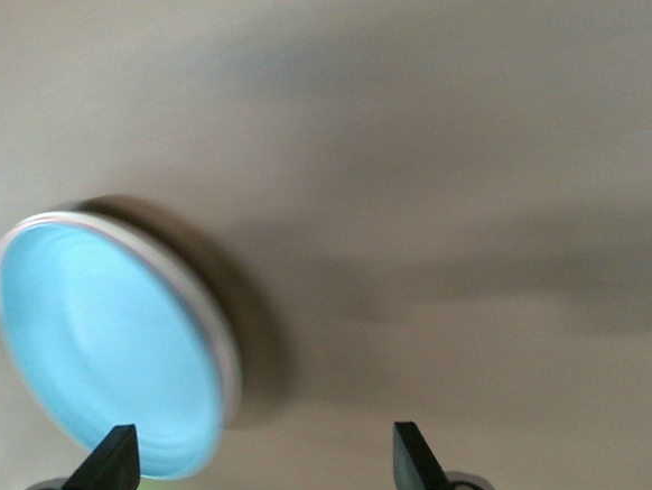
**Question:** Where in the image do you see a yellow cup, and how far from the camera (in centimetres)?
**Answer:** Yellow cup not found

